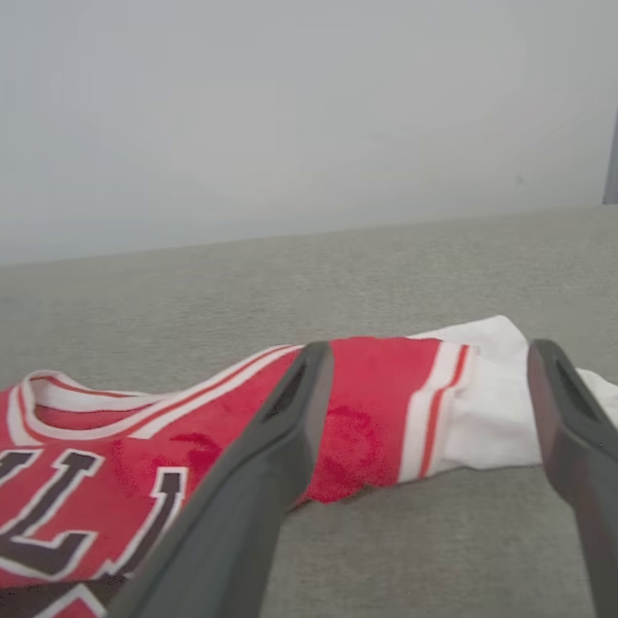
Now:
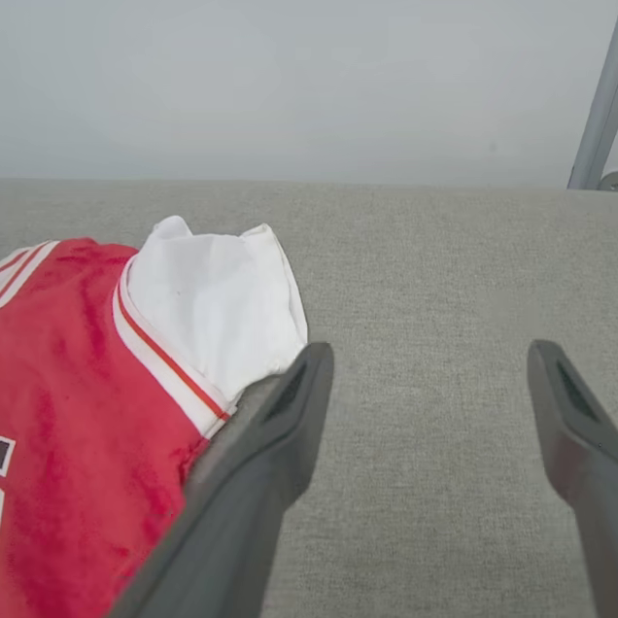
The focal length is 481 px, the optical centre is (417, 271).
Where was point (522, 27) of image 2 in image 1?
[533, 54]
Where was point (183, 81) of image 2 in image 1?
[209, 150]
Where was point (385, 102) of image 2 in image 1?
[405, 146]
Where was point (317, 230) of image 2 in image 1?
[346, 272]
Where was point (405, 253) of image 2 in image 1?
[440, 283]
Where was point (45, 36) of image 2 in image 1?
[79, 124]
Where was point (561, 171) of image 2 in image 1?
[594, 193]
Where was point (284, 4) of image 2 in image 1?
[298, 64]
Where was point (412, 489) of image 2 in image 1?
[474, 540]
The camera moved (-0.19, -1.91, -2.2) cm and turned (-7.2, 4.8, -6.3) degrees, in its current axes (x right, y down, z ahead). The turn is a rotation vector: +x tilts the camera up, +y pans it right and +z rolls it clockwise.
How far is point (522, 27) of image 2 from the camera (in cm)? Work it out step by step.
In image 1: (533, 54)
Lens distortion: small
With the camera's turn undone = (533, 54) rotated by (7.2, -4.8, 6.3) degrees = (525, -5)
Shift in y = -5 - 27 = -32 px
Pixels from centre = -5 - 271 = -276 px
Depth = (focal length * move down - pixels from centre * move ahead) / shift = (481 * (-1.91) - (-276) * (-2.2)) / (-32) = (-918.71 - 607.2) / (-32) = -1525.91 / (-32) = 47.7 cm
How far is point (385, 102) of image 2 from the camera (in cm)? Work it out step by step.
In image 1: (405, 146)
Lens distortion: small
With the camera's turn undone = (405, 146) rotated by (7.2, -4.8, 6.3) degrees = (381, 75)
Shift in y = 75 - 102 = -27 px
Pixels from centre = 75 - 271 = -196 px
Depth = (focal length * move down - pixels from centre * move ahead) / shift = (481 * (-1.91) - (-196) * (-2.2)) / (-27) = (-918.71 - 431.2) / (-27) = -1349.91 / (-27) = 50.0 cm
